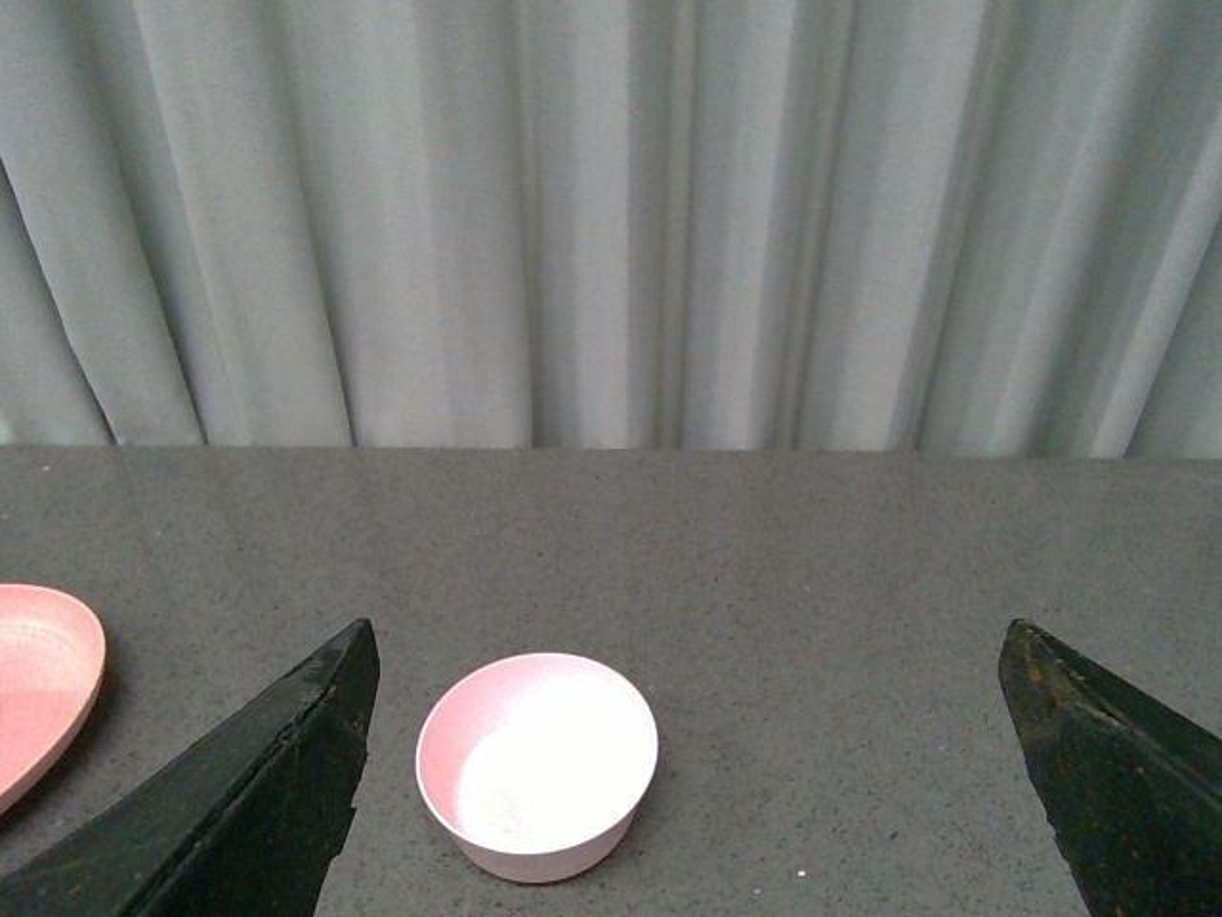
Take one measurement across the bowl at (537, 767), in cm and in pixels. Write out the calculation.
Physical span ≈ 12.2 cm
Edge pixels: (481, 866), (585, 658)
Apparent span = √((585 − 481)² + (866 − 658)²) = 233 px
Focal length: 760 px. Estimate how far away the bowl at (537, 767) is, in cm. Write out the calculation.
Depth = focal length × physical span ÷ apparent span = 760 × 12.2 ÷ 233 = 39.8 cm
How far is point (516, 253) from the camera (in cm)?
66.2
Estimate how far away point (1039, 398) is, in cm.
73.4
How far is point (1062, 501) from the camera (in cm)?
66.8
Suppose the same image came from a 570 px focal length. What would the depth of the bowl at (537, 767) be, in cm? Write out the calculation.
Depth = focal length × physical span ÷ apparent span = 570 × 12.2 ÷ 233 = 29.8 cm
